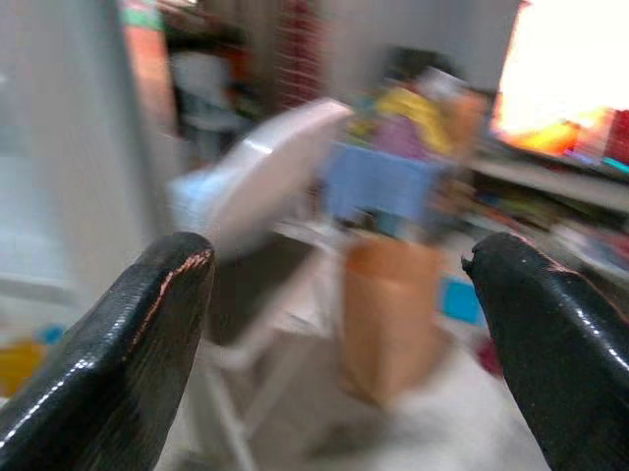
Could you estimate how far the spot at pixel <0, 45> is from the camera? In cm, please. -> It's 29.5 cm away.
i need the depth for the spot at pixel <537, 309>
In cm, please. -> Looks like 7.4 cm.
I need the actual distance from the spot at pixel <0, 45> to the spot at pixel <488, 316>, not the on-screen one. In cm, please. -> About 37.6 cm, straight-line.
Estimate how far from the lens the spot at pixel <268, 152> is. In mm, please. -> About 574 mm.
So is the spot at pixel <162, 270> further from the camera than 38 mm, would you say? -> yes
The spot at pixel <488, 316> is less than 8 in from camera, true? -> yes
